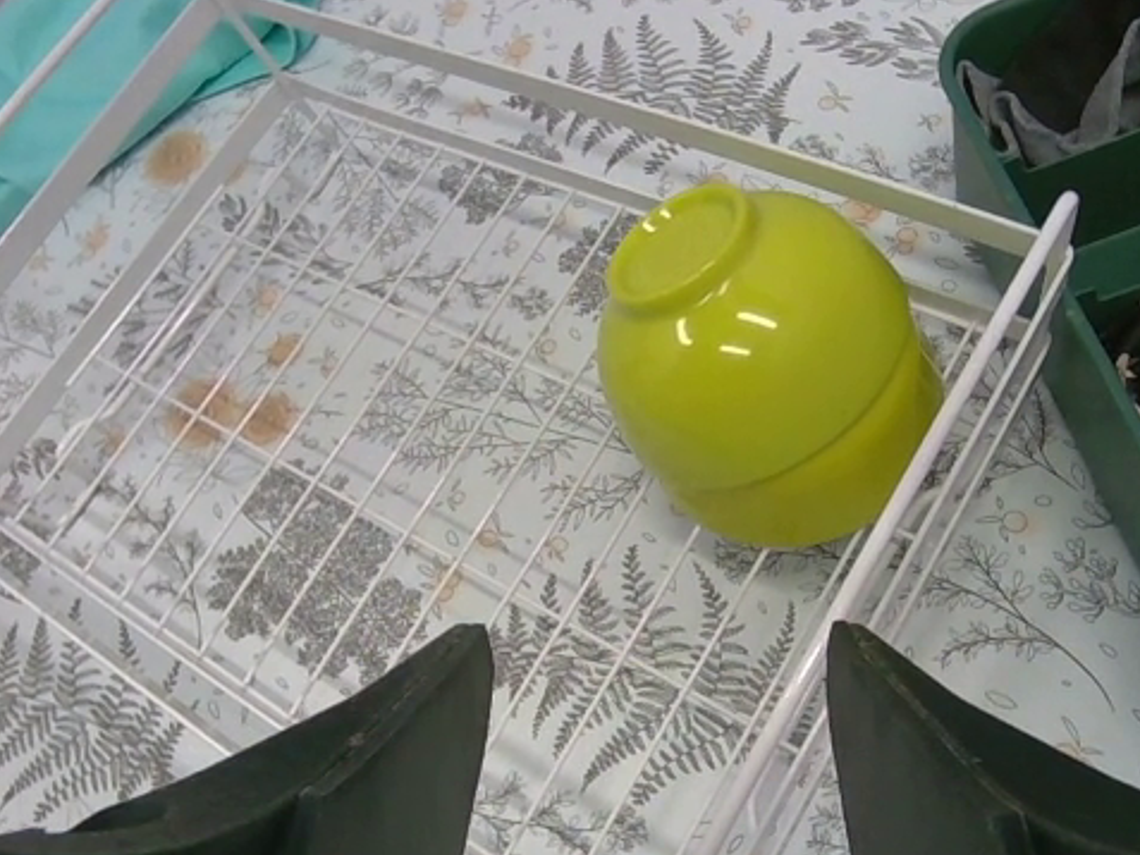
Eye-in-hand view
**Grasp planning: width of the bowl?
a. 3 cm
b. 6 cm
c. 10 cm
d. 2 cm**
c. 10 cm

**The bowl located at (768, 368) from the dish rack located at (412, 466), distance?
a. 22 cm
b. 71 cm
c. 39 cm**
a. 22 cm

**Depth check: which is nearer the camera, the dish rack or the bowl?
a. the dish rack
b. the bowl**
b. the bowl

